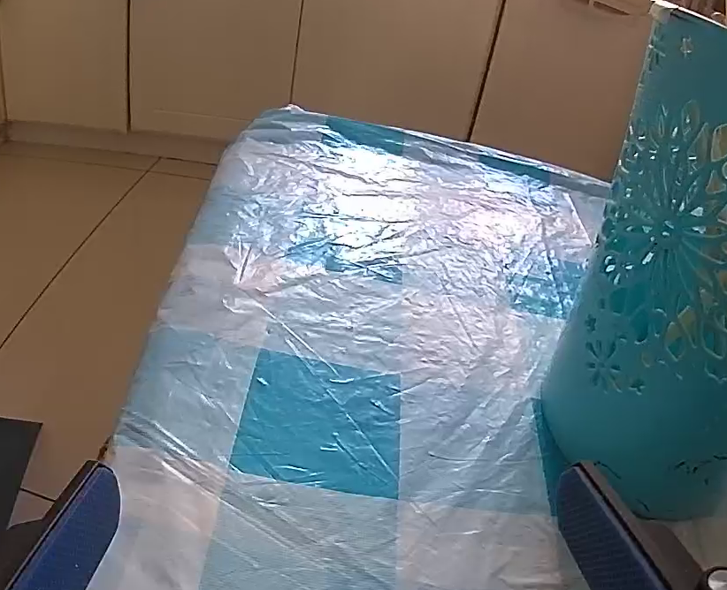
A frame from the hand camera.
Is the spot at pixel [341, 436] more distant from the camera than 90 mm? yep
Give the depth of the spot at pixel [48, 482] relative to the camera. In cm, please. 54.8
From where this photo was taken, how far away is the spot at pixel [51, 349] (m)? 0.703
